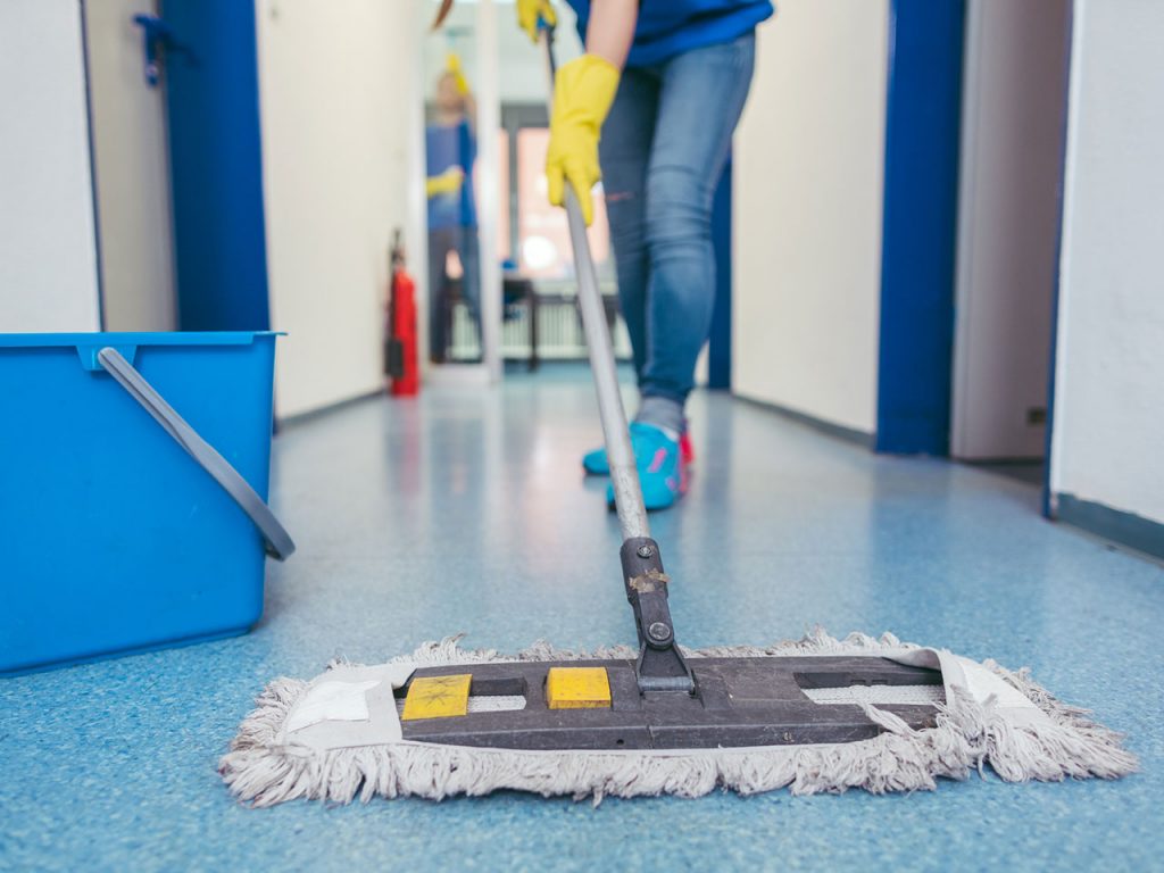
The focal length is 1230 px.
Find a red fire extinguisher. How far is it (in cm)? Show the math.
Position in the image: (400, 326)
Opposite edges: (398, 230), (402, 396)
Apparent size = √((402 − 398)² + (396 − 230)²) = 166 px
True size ≈ 55.5 cm
Depth = focal length × true size ÷ apparent size = 1230 × 55.5 ÷ 166 = 411.2 cm
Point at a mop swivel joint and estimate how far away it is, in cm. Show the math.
Position in the image: (653, 620)
Opposite edges: (635, 537), (668, 690)
Apparent size = √((668 − 635)² + (690 − 537)²) = 157 px
True size ≈ 11.4 cm
Depth = focal length × true size ÷ apparent size = 1230 × 11.4 ÷ 157 = 89.3 cm
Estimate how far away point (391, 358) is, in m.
4.026
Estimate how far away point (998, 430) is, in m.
2.102
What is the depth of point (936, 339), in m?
2.152
